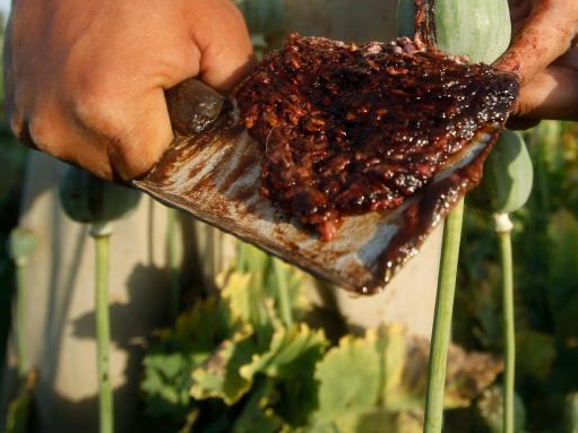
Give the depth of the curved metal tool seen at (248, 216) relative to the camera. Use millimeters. 304 mm
